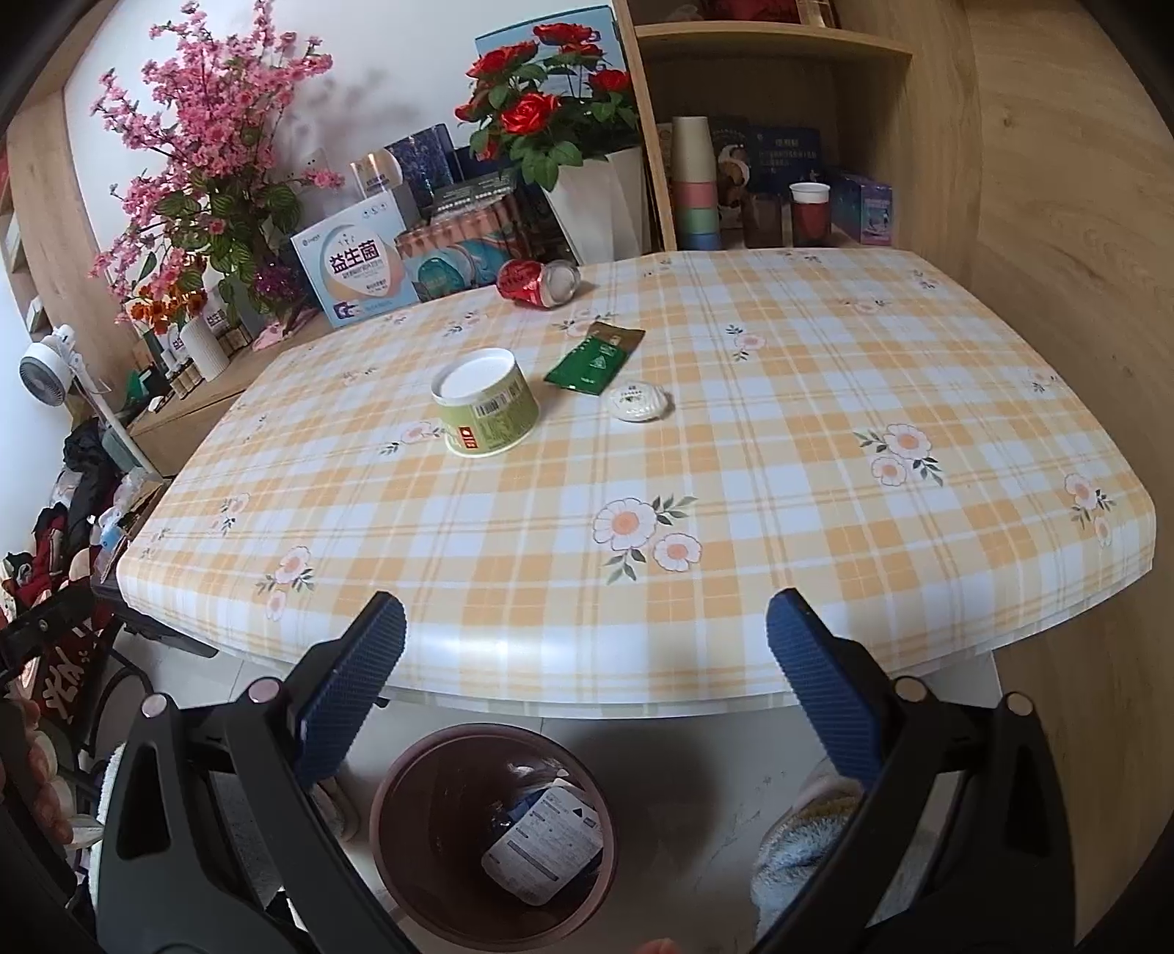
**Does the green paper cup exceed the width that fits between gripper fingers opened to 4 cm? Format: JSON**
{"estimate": true}

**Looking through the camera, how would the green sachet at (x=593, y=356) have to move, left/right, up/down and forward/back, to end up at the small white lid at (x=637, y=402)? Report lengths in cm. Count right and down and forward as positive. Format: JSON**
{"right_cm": 3.2, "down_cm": 5.2, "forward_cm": -6.3}

